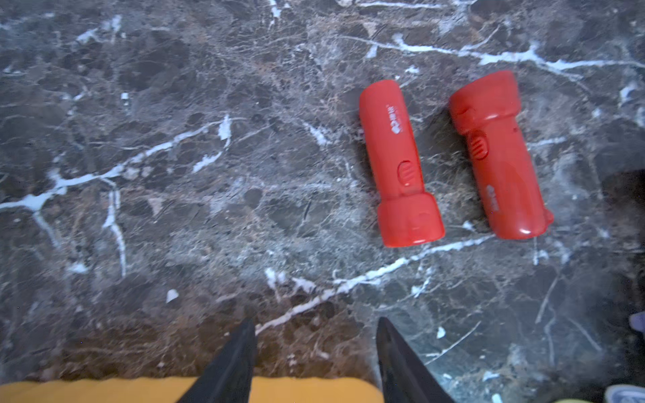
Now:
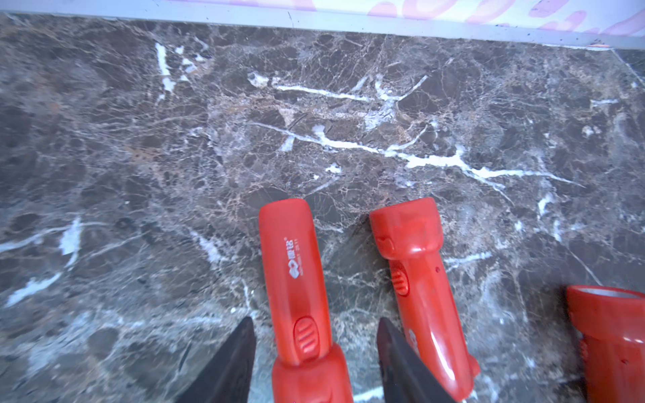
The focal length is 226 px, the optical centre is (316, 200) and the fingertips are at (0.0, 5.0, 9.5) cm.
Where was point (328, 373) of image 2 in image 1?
[425, 200]
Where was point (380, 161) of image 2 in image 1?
[454, 61]
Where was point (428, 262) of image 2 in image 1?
[506, 125]
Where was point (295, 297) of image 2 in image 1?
[397, 147]
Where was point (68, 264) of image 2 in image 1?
[225, 146]
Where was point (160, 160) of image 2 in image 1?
[276, 71]
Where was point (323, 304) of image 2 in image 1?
[416, 158]
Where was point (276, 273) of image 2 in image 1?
[379, 133]
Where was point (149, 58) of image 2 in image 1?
out of view
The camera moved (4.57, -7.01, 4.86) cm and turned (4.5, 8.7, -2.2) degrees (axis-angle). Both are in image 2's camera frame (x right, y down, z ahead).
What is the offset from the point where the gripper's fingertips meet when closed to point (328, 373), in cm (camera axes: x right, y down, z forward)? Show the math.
Match in image 1: (425, 200)
Lens distortion: small
Without the rotation = (425, 200) rotated by (-4.5, -8.7, 2.2) degrees = (385, 221)
Shift in y = 221 - 373 = -152 px
Pixels from centre = 221 - 200 = 21 px
Depth = (focal length · move down - pixels from centre · move ahead) / shift = (226 · (-7.01) - 21 · 4.86) / (-152) = (-1584.26 - 102.06) / (-152) = -1686.32 / (-152) = 11.1 cm
Right of the camera ≈ 0.6 cm
Down from the camera ≈ 8.0 cm
From the fingertips = (right, down, depth) - fingertips = (0.6, 8.0, 11.1) - (0.0, 5.0, 9.5) = (0.6, 3.0, 1.6) cm
Between the fingers? no
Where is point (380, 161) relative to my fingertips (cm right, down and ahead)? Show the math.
Match in image 1: (454, 61)
Lens distortion: small, but non-square pixels can throw off triangulation
Depth by eye ≈ 18.9 cm
Right of the camera ≈ 5.4 cm
Down from the camera ≈ -3.0 cm
From the fingertips = (right, down, depth) - fingertips = (5.4, -3.0, 18.9) - (0.0, 5.0, 9.5) = (5.4, -8.0, 9.4) cm
Between the fingers? no
